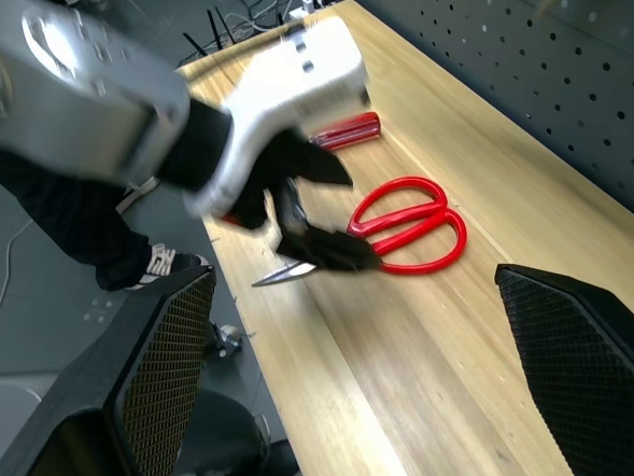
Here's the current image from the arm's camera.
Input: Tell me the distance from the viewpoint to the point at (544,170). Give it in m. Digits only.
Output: 0.345
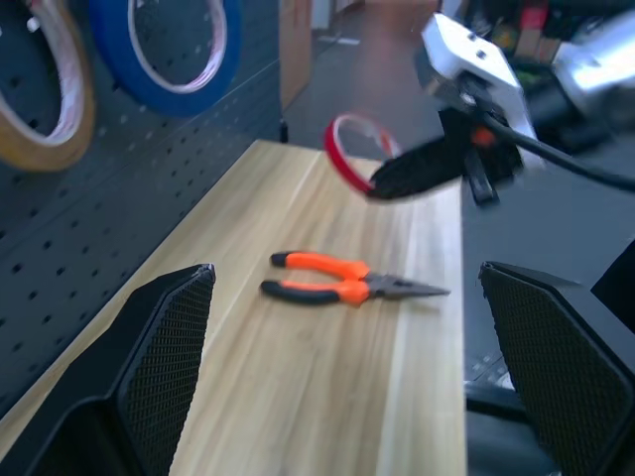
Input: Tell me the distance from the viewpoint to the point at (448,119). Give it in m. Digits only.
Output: 0.248
